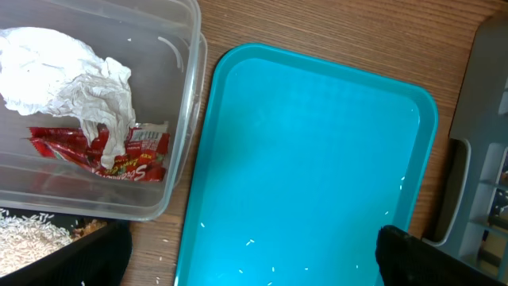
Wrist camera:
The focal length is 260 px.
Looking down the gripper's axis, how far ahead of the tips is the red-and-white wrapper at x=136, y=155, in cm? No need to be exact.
About 16 centimeters.
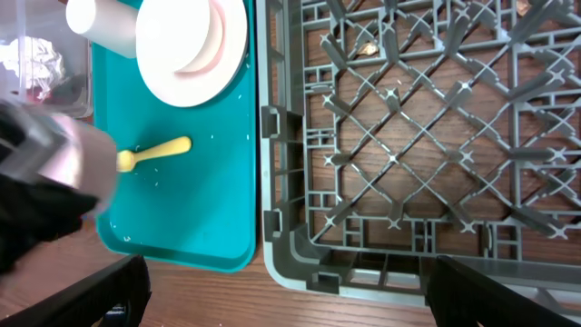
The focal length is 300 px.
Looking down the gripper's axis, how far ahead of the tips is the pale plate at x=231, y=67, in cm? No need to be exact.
About 32 centimeters.
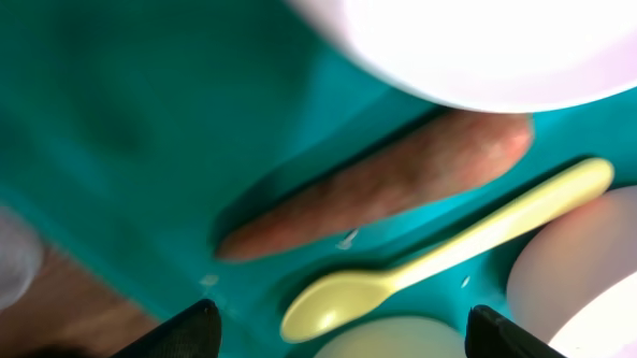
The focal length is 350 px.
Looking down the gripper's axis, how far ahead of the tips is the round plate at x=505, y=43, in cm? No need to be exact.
About 4 centimeters.
